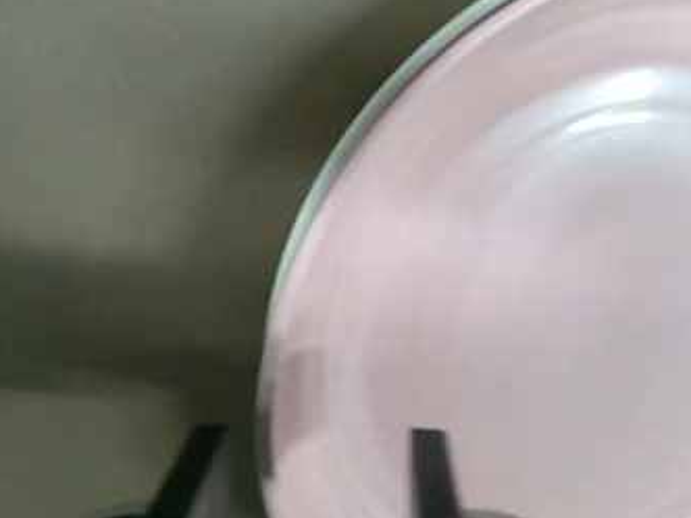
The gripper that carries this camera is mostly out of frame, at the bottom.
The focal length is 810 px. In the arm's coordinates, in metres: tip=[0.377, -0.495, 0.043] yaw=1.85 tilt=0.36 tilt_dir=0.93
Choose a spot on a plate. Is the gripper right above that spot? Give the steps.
Plate: pixel (664, 231)
Spot straight below the gripper: (304, 445)
Offset right in the picture ≈ 0.088 m
Offset up in the picture ≈ 0.040 m
Picture right, in the arm's axes = (cos(yaw), sin(yaw)) = (cos(1.85), sin(1.85)) = (-0.276, 0.961)
Picture up, in the arm's axes = (-sin(yaw), cos(yaw)) = (-0.961, -0.276)
Move = offset right × picture right + offset up × picture up = 0.088 × (-0.276, 0.961) + 0.040 × (-0.961, -0.276) = (-0.063, 0.074) m
New position = tip + move = (0.377, -0.495) + (-0.063, 0.074) = (0.314, -0.421) m
Distance to move = √((-0.063)² + 0.074²) = 0.097 m
Lined up (within 0.02 m)? 0.097 ≥ 0.02, so no
